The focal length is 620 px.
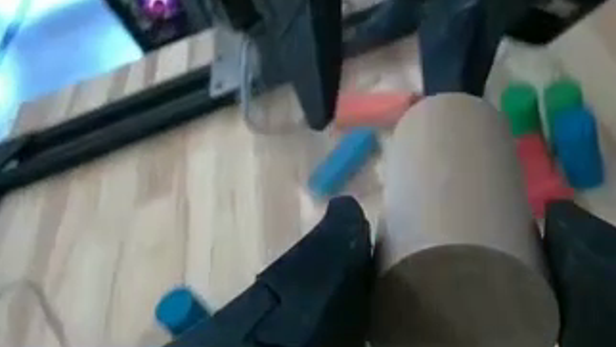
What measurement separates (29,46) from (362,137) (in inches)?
129.26

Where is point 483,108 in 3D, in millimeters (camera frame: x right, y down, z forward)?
(38, -14, 130)

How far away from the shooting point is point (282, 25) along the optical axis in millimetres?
198

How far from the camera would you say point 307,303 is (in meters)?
0.070

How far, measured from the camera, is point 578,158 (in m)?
0.427

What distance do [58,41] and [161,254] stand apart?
3.032 m

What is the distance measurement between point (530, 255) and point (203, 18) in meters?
2.105

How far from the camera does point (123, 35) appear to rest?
3.077 metres

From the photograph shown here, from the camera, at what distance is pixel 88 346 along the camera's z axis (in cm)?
55.5

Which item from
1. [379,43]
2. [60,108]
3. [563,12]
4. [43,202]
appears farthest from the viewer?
[60,108]

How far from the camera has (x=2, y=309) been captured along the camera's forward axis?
24.85 inches

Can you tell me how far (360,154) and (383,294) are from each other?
1.517ft

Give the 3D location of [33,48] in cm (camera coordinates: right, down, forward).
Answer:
(-139.9, -65.0, 337.4)

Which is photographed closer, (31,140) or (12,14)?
(31,140)

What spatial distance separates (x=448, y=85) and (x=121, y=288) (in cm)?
45.5

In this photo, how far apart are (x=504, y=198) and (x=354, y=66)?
583 millimetres

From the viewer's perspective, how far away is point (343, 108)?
1.983 feet

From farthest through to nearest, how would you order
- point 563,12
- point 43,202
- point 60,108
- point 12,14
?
point 12,14 → point 60,108 → point 43,202 → point 563,12

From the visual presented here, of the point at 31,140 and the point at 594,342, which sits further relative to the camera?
the point at 31,140

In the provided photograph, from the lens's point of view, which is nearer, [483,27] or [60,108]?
[483,27]

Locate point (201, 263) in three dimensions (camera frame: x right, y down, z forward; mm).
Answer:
(-89, 77, 564)

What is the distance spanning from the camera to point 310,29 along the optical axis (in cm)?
18.1

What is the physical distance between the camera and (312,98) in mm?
183
